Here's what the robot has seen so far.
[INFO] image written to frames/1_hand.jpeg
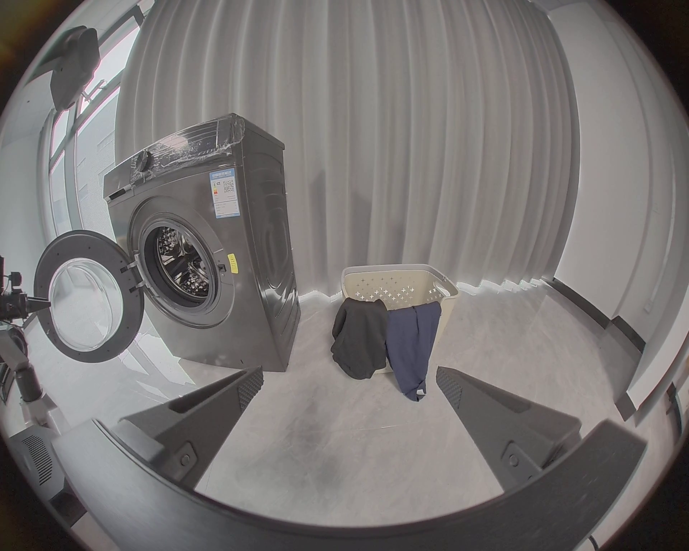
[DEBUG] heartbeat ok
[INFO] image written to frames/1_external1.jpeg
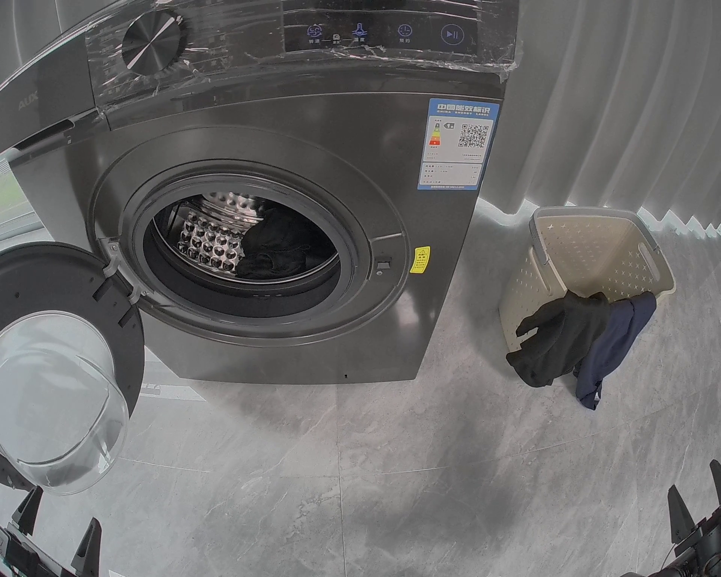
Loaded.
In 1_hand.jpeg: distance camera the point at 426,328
0.508 meters
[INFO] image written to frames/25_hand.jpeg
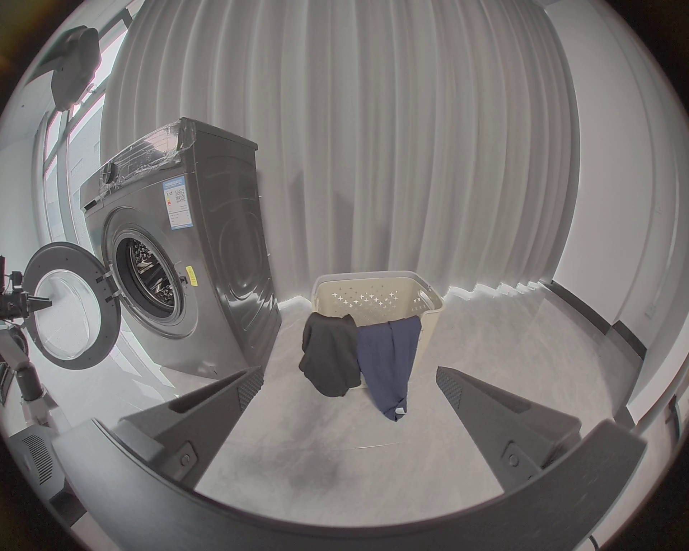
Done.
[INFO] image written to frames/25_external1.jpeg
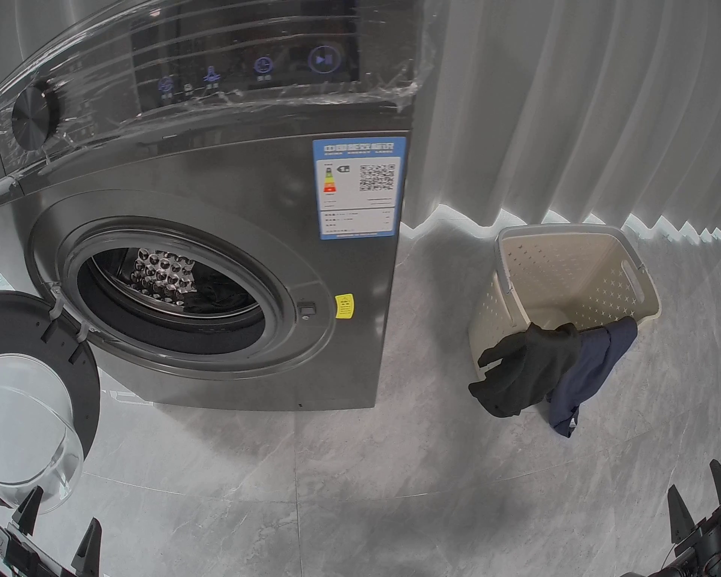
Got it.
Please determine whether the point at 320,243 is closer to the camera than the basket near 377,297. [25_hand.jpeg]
No
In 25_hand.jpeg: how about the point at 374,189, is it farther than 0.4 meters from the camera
Yes
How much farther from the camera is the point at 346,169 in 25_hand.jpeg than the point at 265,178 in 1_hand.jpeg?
0.292 meters
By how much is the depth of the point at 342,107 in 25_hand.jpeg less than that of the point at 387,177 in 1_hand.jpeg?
0.208 meters
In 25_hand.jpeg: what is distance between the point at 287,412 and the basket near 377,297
0.534 meters
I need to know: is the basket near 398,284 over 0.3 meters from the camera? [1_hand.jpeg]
Yes
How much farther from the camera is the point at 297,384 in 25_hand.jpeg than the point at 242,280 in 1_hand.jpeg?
0.169 meters
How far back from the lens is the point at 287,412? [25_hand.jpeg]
0.525 meters
